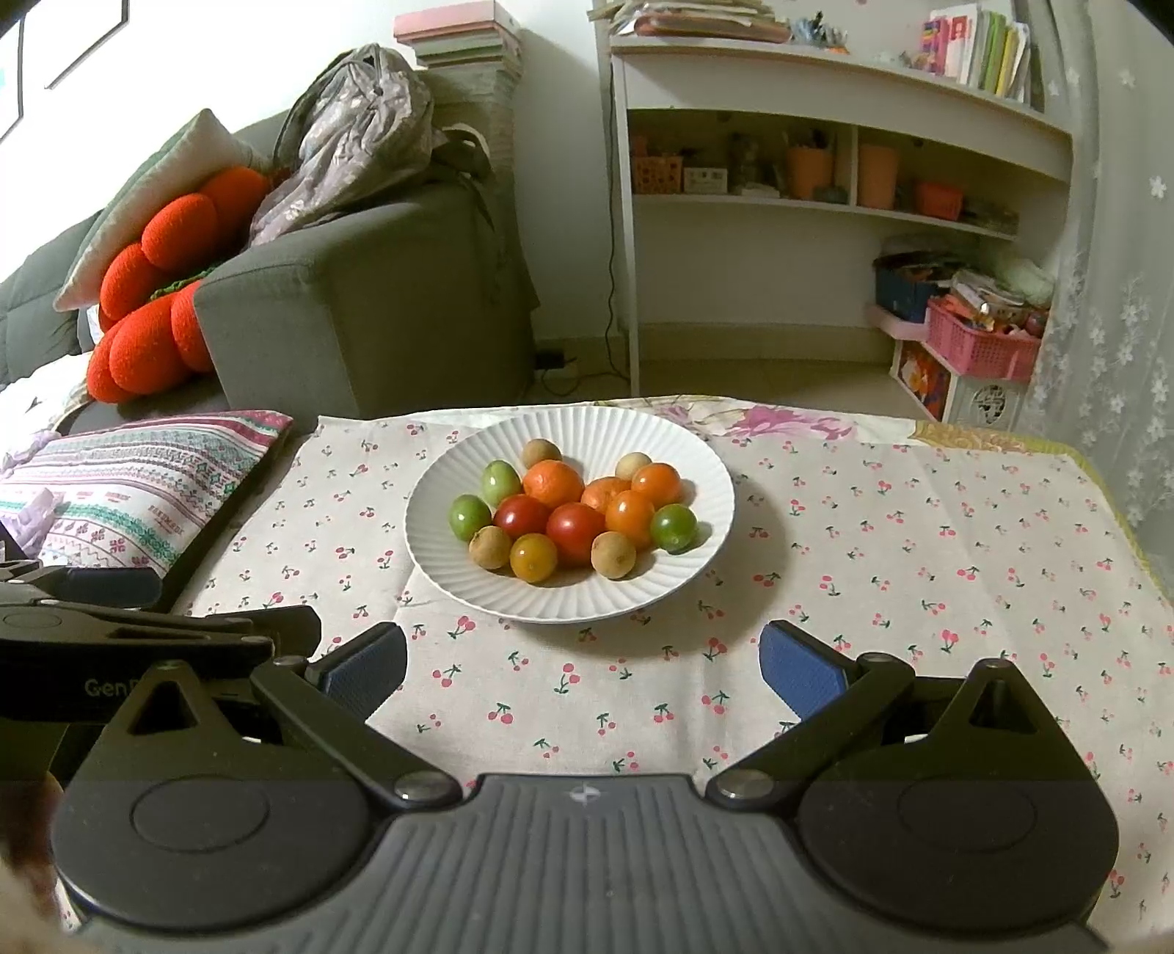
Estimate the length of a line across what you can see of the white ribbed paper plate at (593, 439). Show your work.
Real span ≈ 20.8 cm
Edges: (406, 514), (733, 514)
Span in the image = 733 − 406 = 327 px
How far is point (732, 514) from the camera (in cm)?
31.9
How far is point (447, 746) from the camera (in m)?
0.261
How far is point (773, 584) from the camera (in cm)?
33.4
